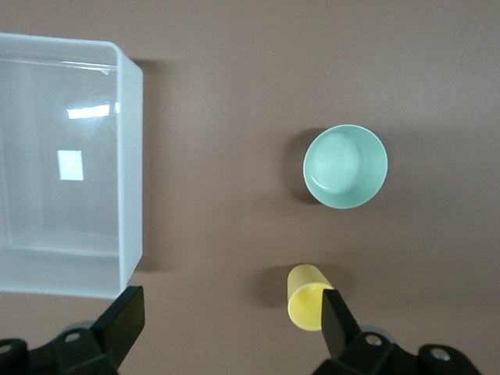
After spinning the image a half circle, would the mint green bowl at pixel (346, 159) lie right or left of centre? Format: JSON
Answer: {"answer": "left"}
Scanning sideways across the image, starting from which edge, right or left, would the mint green bowl at pixel (346, 159) turn up sooner? Format: JSON
Answer: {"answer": "right"}
